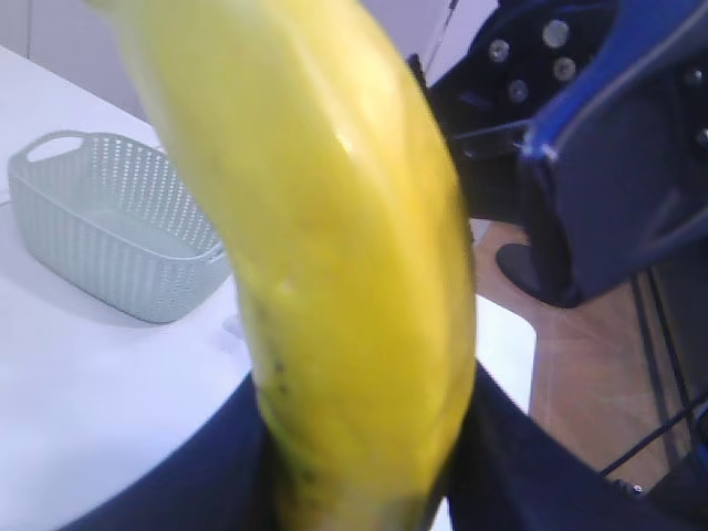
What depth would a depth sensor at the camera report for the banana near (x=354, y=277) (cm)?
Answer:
6.7 cm.
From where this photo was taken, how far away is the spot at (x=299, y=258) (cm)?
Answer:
6.7 cm.
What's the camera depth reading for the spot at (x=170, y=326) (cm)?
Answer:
52.4 cm.
